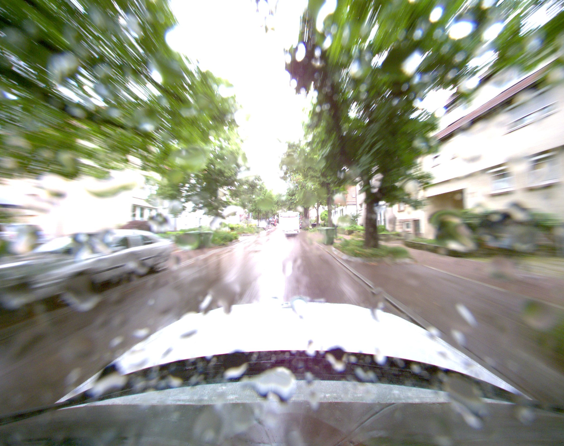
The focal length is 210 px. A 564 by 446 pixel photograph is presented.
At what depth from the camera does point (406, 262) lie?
7.17 meters

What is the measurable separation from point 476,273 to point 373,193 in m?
3.96

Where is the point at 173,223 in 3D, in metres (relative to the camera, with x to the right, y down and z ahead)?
(-13.18, 0.17, 24.63)

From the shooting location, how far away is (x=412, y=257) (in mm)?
7988

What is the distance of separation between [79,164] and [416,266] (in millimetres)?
11173

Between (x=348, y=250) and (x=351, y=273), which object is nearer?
(x=351, y=273)

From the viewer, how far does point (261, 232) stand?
35290mm

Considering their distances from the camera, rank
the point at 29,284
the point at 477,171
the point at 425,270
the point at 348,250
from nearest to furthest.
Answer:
1. the point at 29,284
2. the point at 425,270
3. the point at 348,250
4. the point at 477,171

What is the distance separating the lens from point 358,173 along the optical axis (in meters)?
7.58

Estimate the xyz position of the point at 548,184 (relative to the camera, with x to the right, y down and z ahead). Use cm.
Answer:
(1055, -148, 850)

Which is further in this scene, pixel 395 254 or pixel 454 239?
pixel 454 239

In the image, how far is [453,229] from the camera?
354 inches

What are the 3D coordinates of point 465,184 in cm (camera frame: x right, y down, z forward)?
(1047, -215, 1231)

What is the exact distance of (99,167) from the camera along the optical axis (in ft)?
23.5

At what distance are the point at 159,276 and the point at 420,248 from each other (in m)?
11.1

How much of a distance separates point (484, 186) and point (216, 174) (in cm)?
1588

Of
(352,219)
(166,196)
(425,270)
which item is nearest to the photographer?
(425,270)

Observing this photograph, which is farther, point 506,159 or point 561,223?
point 506,159

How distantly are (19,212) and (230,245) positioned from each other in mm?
9384

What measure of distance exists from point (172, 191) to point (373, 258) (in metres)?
12.8

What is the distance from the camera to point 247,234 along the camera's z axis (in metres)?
25.0

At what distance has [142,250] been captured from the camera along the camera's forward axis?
6093mm

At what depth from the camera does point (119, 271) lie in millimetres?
5334
